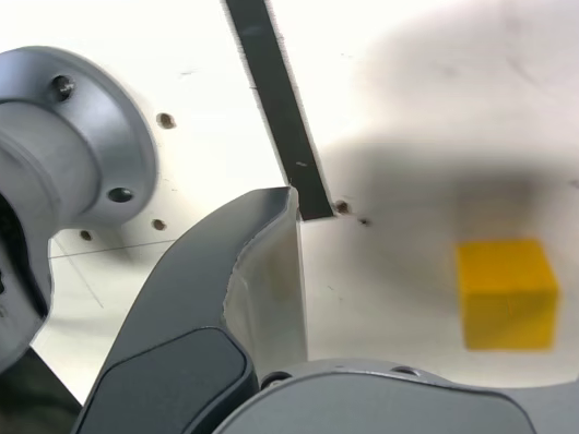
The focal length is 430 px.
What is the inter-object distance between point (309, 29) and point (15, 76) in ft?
0.482

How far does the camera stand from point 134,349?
0.244 ft

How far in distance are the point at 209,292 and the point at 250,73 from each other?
0.478ft

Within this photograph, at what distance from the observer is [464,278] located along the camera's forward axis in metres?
0.204

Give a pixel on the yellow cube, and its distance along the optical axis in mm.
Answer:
(506, 291), 190 mm

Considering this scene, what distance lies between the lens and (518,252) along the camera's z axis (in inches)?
8.29

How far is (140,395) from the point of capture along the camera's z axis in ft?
0.218

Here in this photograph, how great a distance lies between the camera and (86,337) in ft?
1.149

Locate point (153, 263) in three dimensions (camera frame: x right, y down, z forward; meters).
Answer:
(-0.091, 0.031, 0.285)

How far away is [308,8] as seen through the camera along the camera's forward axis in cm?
18.3

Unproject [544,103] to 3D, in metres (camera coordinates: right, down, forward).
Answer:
(0.109, -0.049, 0.182)

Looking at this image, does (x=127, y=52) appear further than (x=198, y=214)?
No

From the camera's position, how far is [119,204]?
0.243 m

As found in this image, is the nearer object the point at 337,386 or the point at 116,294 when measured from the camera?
the point at 337,386

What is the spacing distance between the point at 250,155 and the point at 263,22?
0.065 m

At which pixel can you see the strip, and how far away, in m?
(271, 89), 0.205 m

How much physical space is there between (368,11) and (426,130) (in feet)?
0.192

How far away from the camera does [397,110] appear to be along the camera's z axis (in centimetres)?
19.7

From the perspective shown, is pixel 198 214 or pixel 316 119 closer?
pixel 316 119
